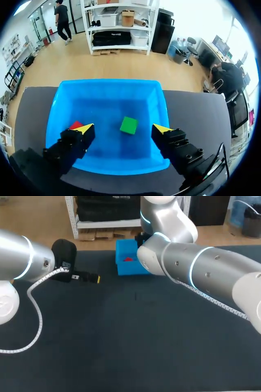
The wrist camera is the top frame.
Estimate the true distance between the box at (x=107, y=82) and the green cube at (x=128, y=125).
About 0.098m.
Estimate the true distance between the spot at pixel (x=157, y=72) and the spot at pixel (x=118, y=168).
About 1.404m.
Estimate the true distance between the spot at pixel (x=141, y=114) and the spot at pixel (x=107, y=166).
About 0.147m.
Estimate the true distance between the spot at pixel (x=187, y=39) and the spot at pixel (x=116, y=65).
About 1.735m.
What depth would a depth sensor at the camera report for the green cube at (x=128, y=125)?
About 0.176m.
